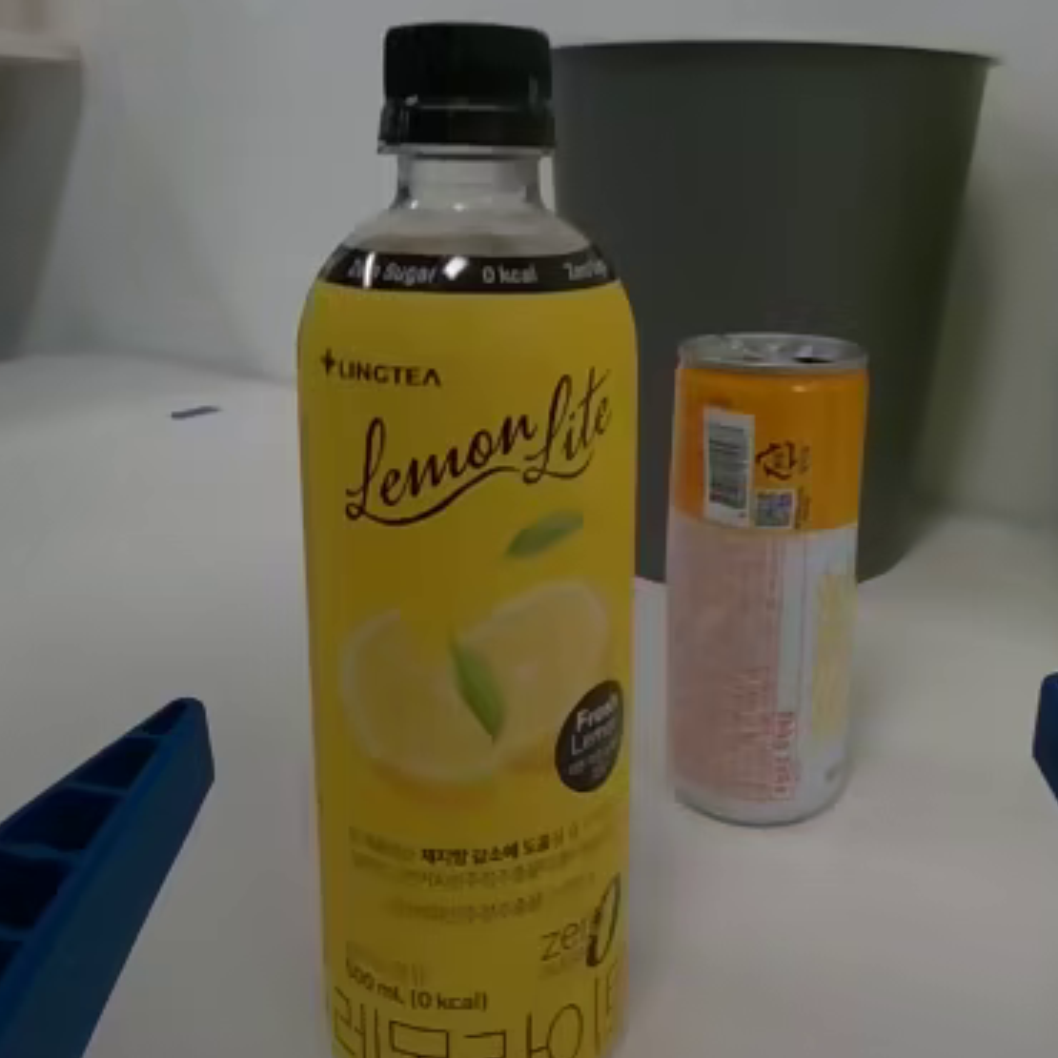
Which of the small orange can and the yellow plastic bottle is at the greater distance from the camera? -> The small orange can.
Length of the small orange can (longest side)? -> ~137 millimeters.
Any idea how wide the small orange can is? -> ~52 millimeters.
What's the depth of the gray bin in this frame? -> ~442 millimeters.
